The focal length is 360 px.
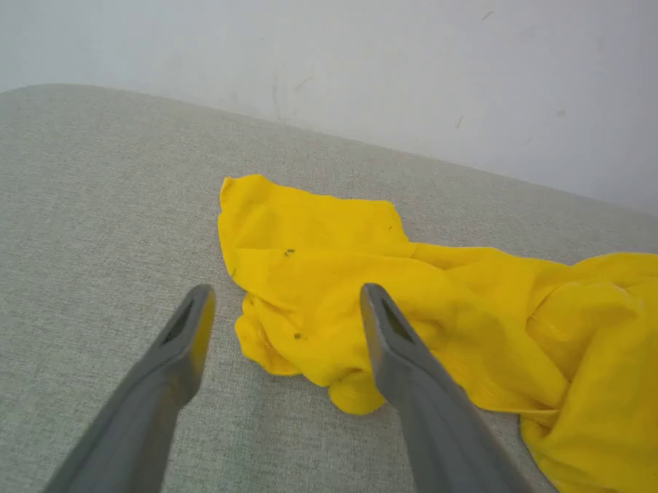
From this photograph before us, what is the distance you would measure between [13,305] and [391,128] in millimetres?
493

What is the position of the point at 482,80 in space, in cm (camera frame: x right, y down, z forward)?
(20.0, -21.8, 48.5)

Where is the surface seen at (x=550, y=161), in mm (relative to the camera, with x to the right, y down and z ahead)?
(328, -127, 561)

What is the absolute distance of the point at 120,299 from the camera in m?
0.182

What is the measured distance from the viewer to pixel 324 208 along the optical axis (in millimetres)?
257

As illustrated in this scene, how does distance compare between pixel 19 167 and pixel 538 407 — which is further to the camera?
pixel 19 167

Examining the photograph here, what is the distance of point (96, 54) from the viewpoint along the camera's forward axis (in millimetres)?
488

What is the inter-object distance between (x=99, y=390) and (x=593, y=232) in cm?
40.2

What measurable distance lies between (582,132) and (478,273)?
459mm

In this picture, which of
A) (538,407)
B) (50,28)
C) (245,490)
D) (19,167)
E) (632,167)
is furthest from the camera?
(632,167)

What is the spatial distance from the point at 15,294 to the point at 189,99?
435 millimetres

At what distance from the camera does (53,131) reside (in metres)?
0.287

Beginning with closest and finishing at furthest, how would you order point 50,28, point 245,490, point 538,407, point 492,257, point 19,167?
point 245,490, point 538,407, point 492,257, point 19,167, point 50,28

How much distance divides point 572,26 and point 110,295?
0.554m

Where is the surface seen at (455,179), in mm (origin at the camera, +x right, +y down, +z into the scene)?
(123, -66, 366)

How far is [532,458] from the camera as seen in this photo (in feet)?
0.568

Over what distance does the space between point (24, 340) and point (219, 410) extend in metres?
0.100

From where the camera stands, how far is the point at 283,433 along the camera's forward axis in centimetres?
15.7

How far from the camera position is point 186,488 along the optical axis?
0.448 feet

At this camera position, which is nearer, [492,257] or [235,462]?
[235,462]

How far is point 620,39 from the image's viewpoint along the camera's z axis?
439 millimetres

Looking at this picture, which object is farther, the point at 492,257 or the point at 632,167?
the point at 632,167

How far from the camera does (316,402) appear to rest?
0.168 metres
